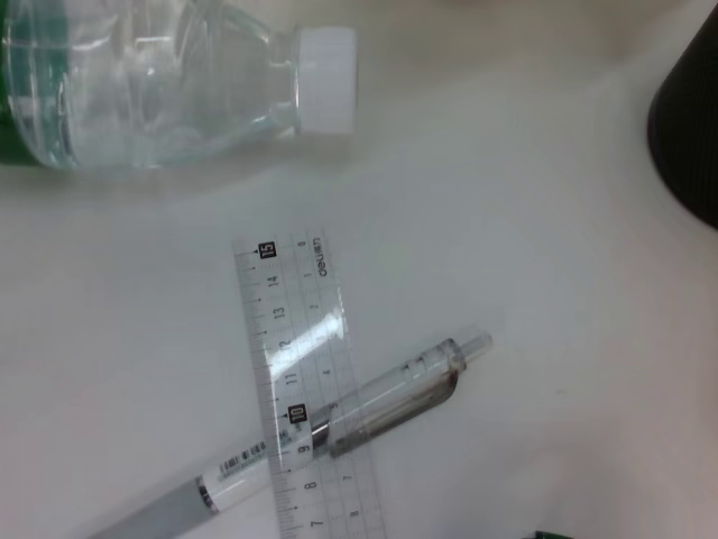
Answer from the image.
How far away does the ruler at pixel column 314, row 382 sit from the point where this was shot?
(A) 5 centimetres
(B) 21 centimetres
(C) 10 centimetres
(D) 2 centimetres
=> B
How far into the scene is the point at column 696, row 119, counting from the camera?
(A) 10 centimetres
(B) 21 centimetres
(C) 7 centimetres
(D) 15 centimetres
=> B
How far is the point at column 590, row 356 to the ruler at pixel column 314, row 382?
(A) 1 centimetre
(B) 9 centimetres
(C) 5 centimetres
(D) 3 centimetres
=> B
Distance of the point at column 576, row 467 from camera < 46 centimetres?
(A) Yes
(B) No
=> A
